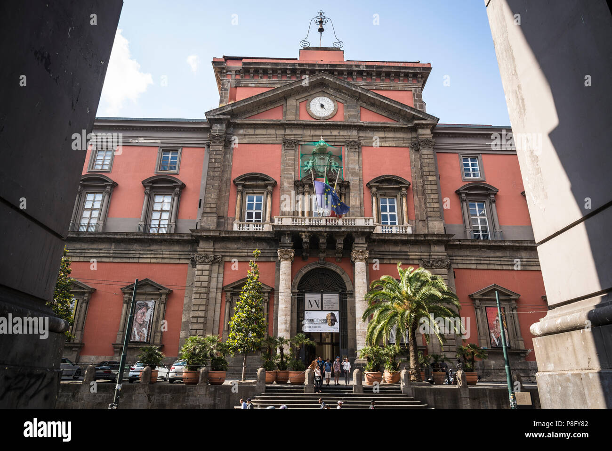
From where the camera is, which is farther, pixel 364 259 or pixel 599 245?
pixel 364 259

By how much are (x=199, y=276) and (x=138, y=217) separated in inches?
253

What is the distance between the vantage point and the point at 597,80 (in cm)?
340

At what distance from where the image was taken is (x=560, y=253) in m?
4.01

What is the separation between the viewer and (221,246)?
24.5 meters

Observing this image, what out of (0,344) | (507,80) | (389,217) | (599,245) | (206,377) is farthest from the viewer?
(389,217)

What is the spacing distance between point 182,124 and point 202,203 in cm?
659

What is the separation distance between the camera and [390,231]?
25.2 meters

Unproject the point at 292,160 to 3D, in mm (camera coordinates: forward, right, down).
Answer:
(27094, -934, -4522)

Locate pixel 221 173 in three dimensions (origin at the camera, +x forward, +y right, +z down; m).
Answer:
(26.64, -5.75, -3.58)

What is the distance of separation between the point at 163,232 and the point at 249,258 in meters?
6.18

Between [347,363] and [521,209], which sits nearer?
[347,363]

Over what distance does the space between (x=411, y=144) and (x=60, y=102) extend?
1057 inches

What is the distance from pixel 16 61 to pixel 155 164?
2632 cm

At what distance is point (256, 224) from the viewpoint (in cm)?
2489

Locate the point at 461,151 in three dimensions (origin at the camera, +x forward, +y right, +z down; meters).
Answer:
(28.72, 11.48, -5.42)

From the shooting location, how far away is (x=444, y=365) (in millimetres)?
20188

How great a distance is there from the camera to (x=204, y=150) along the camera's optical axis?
92.1 ft

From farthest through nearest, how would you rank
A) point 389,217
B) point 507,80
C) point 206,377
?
point 389,217 → point 206,377 → point 507,80

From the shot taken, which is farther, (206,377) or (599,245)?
(206,377)

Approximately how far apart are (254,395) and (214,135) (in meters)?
18.0

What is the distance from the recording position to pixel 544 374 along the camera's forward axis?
12.7ft

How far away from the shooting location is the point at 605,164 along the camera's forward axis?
11.0 ft
